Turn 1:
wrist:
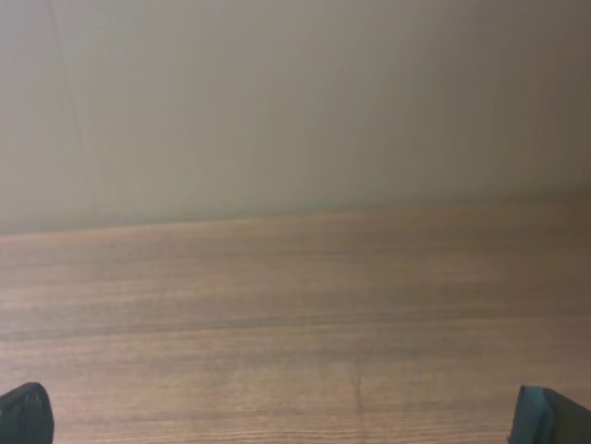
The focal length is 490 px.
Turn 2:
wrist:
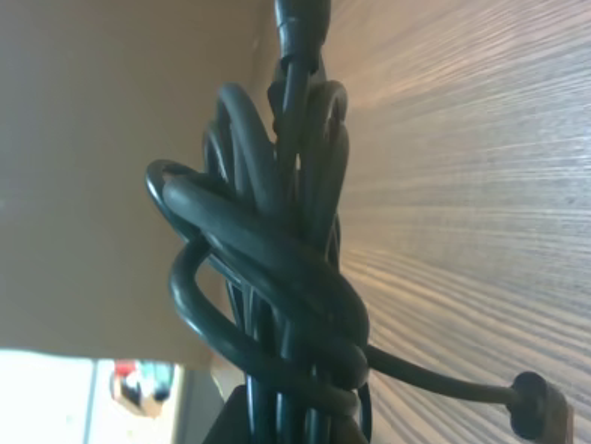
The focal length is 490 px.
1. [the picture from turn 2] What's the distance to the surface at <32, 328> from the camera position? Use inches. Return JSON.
{"estimate_in": 33}
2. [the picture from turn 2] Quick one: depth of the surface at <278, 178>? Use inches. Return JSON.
{"estimate_in": 3}
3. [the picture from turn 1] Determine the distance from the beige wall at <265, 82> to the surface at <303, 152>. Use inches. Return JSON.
{"estimate_in": 4}
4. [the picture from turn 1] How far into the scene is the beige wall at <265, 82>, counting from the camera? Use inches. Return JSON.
{"estimate_in": 23}
